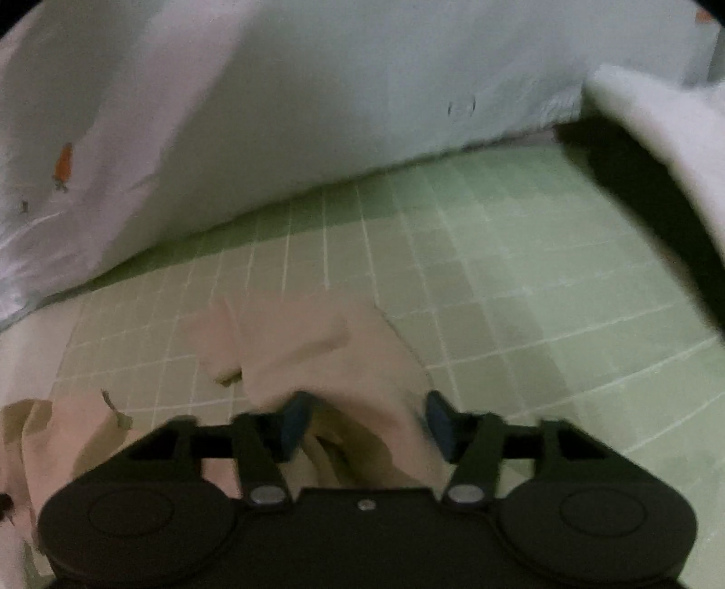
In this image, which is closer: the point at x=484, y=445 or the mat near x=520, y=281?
The point at x=484, y=445 is the nearer one.
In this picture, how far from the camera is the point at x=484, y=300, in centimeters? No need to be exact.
The point at x=484, y=300 sits about 21 centimeters away.
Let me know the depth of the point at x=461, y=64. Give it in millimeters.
Its depth is about 234 millimeters.
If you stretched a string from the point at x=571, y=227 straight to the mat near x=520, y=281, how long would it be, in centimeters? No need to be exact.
I get 9 centimeters.
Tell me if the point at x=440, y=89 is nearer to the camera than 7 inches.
no
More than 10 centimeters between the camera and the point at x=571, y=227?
yes
